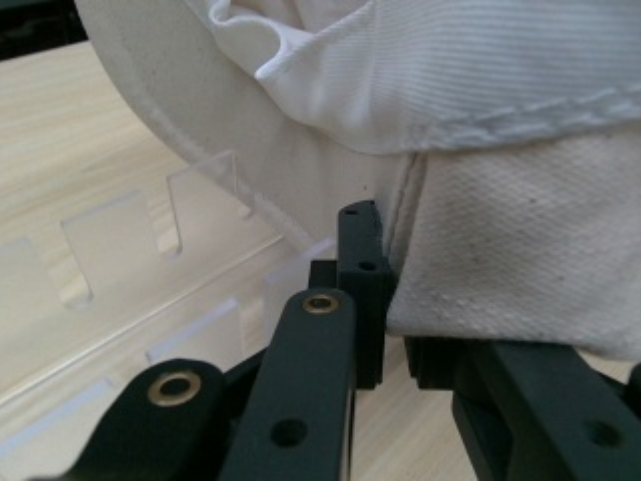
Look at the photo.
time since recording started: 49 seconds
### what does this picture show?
a close-up of a black gripper pinching some pale fabric next to a clear notched plastic piece on a light wood-look surface.

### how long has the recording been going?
it's been going for 49 seconds.

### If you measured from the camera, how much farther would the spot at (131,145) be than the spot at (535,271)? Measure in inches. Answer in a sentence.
The gap is 9.3 inches.

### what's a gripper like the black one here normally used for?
it's used for grabbing and holding things so they can be moved.

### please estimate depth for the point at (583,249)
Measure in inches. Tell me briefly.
Estimated at 2.4 inches.

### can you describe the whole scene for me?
a black gripper is holding the edge of something made of off-white fabric with visible stitching. to the left there's a clear plastic piece with rectangular notches cut into it, sitting on a light wood-grain surface. a bit of something dark shows in the top left corner.

